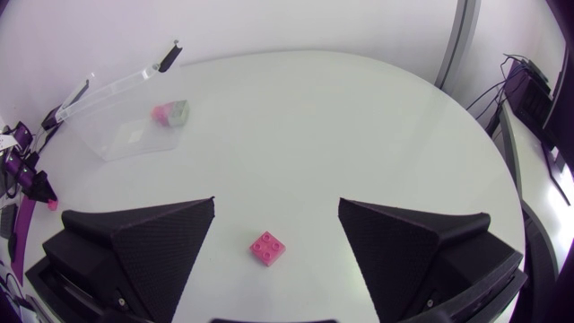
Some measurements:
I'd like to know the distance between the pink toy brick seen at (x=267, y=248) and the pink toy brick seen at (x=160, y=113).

That's roughly 27.1 cm.

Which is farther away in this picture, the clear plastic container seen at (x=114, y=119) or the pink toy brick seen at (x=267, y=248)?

The clear plastic container, it's more distant.

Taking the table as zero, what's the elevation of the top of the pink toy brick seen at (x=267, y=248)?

It reaches 2.3 cm.

